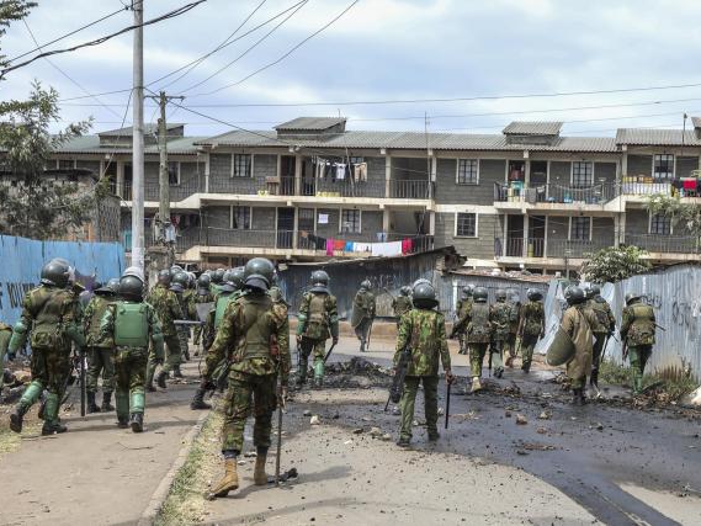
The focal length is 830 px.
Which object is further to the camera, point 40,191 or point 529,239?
point 529,239

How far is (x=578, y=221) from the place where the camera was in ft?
133

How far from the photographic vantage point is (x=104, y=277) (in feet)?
65.5

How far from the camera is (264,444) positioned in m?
7.25

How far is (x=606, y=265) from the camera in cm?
2892

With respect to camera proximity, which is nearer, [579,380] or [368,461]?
[368,461]

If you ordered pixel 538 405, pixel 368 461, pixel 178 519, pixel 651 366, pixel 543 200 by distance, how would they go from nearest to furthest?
pixel 178 519 < pixel 368 461 < pixel 538 405 < pixel 651 366 < pixel 543 200

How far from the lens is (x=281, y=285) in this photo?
37.3m

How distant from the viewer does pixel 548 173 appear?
4026 cm

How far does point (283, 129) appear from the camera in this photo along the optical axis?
4338 centimetres

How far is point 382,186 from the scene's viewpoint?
41.5 m

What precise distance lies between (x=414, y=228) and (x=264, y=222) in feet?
25.7

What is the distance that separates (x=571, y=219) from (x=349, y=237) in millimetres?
11048

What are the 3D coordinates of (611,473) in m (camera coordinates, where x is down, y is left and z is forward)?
(2.08, -2.57, 8.10)

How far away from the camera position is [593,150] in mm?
39042

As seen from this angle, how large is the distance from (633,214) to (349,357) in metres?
23.7

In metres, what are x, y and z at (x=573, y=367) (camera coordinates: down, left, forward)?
(1.67, -3.55, 13.12)

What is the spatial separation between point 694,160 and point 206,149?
24097 millimetres

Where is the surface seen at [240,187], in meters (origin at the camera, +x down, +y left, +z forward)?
(-3.89, 5.68, 42.96)

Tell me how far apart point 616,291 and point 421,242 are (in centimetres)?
2056

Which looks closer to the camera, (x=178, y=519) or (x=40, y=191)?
(x=178, y=519)

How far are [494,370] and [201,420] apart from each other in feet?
28.8

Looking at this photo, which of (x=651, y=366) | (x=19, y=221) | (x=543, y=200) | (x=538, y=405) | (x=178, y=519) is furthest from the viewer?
(x=543, y=200)
